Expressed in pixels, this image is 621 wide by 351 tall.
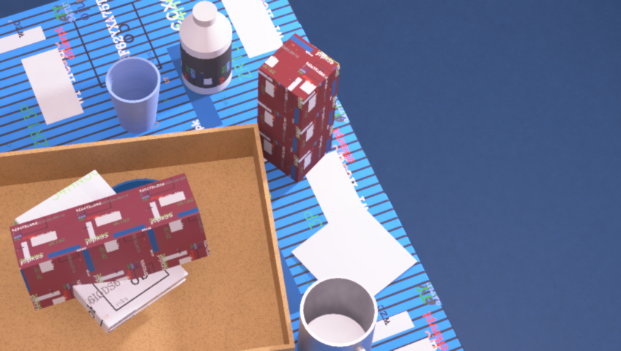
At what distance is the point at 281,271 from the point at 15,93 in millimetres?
451

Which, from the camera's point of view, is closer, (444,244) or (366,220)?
(366,220)

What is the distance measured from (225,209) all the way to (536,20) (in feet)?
4.805

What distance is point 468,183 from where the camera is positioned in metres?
3.033

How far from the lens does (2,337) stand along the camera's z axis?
6.023ft

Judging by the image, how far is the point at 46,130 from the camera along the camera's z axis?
1.979 metres

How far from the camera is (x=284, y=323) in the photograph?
5.927 feet

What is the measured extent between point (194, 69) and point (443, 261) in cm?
109.7

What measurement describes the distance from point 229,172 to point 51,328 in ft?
0.979

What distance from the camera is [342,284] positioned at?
1792 mm

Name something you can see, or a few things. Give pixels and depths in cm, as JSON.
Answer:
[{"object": "tile", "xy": [355, 251], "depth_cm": 191.0}, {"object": "bottle", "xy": [206, 50], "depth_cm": 192.8}]

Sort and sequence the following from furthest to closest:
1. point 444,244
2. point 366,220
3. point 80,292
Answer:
point 444,244
point 366,220
point 80,292

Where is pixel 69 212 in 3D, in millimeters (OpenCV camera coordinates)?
(-279, 43, 1811)

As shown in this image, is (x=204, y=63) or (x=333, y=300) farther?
(x=204, y=63)

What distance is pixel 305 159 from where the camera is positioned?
192.2 cm

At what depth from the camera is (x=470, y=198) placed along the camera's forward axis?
3.016 meters

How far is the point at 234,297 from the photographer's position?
187.3 cm

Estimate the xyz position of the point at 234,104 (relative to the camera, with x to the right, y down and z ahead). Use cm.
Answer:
(-9.8, -9.1, 200.9)
